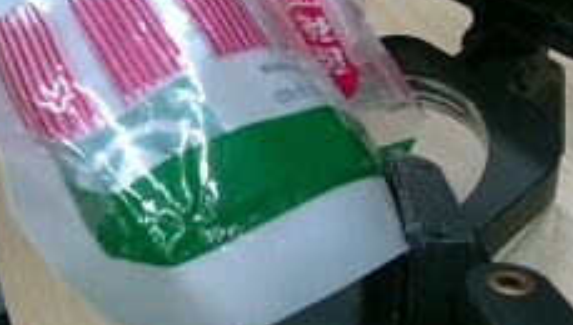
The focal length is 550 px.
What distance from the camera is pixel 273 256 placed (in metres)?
0.07

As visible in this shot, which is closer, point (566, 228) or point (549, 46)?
point (549, 46)

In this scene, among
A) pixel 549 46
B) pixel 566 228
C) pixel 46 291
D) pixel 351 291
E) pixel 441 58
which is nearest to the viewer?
pixel 351 291

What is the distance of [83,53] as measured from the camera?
0.08 metres

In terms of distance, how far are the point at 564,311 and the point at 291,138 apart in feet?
0.13

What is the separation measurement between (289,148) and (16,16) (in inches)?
1.65

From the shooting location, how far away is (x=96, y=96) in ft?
0.25

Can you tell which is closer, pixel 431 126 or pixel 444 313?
pixel 444 313

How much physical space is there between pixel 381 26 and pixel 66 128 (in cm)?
25.0

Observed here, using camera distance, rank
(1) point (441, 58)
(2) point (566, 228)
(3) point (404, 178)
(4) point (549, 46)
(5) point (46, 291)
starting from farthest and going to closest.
(5) point (46, 291) > (2) point (566, 228) > (1) point (441, 58) > (4) point (549, 46) > (3) point (404, 178)

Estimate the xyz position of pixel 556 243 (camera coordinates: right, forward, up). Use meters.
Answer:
(0.099, 0.190, -0.030)

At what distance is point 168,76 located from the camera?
0.245ft

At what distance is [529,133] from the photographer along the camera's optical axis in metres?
0.12

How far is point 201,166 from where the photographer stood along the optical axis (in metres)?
0.07

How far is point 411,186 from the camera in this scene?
90 mm

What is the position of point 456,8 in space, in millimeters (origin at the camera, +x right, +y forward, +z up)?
(93, 289, 84)

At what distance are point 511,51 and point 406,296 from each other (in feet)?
0.30

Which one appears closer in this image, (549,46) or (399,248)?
(399,248)

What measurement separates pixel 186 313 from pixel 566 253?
16.2 cm

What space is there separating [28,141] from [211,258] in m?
0.03

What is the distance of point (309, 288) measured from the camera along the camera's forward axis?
71 mm

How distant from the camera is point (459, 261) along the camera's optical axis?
0.07m

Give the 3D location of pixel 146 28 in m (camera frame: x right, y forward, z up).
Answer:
(-0.019, 0.076, 0.018)
